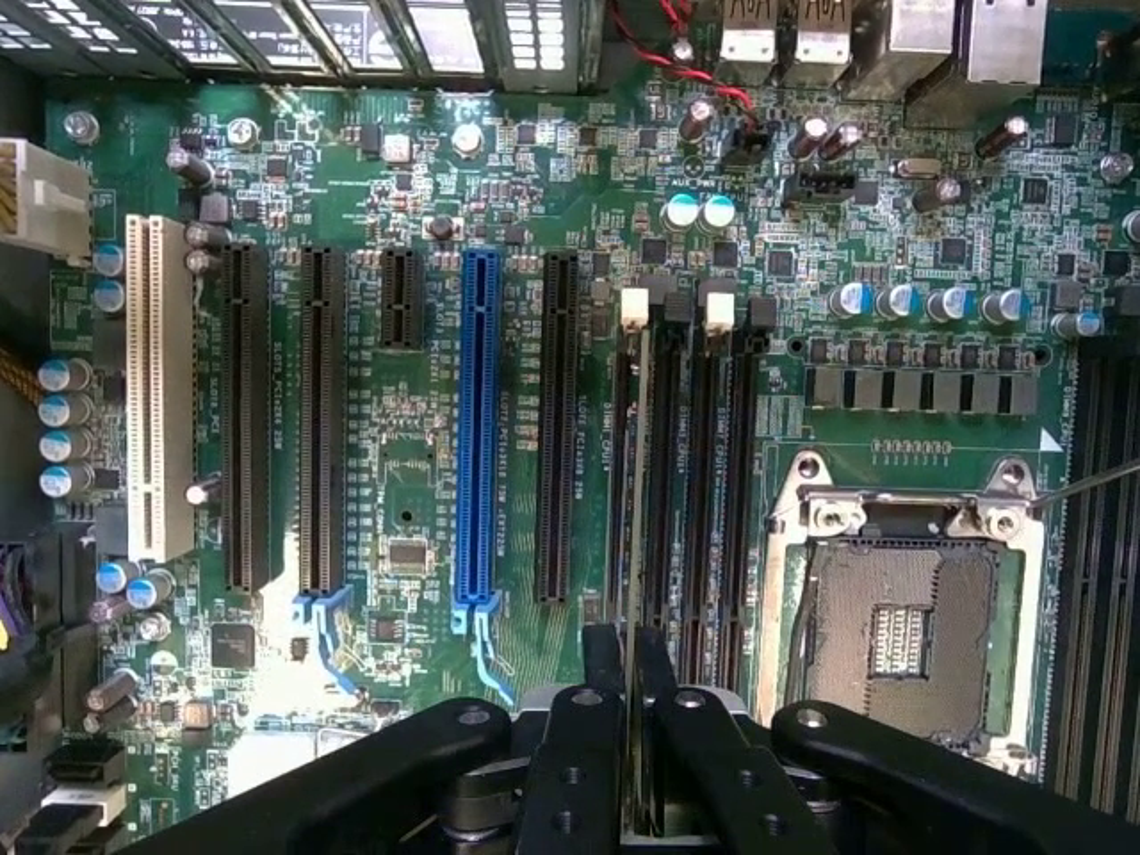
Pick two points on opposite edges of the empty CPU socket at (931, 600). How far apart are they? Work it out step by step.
True size ≈ 7.6 cm
Edge pixels: (763, 585), (1036, 610)
Size in the image = √((1036 − 763)² + (610 − 585)²) = 274 px
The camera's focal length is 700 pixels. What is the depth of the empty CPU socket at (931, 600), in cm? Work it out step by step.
Depth = focal length × true size / size in the image = 700 × 7.6 / 274 = 19.4 cm
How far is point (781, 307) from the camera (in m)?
0.185
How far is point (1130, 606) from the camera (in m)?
0.190
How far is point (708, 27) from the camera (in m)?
0.168
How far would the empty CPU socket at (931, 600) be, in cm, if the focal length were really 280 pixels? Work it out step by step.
Depth = focal length × true size / size in the image = 280 × 7.6 / 274 = 7.8 cm
